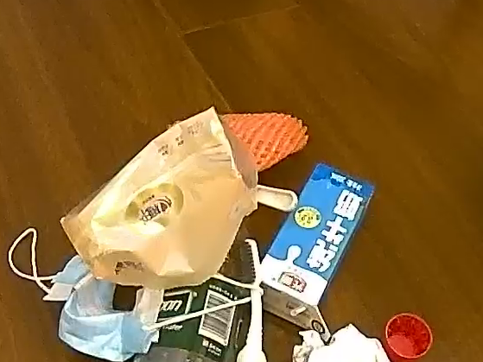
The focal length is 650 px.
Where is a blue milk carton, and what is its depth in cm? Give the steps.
Pixel: (303, 257)
Edge pixels: (277, 234), (342, 255)
Size in pixels = √((342 - 277)² + (255 - 234)²) = 68 px
True size ≈ 4.9 cm
Depth = focal length × true size / size in pixels = 650 × 4.9 / 68 = 46.8 cm
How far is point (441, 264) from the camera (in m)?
0.52
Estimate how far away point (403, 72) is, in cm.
63.2
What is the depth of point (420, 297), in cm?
49.8
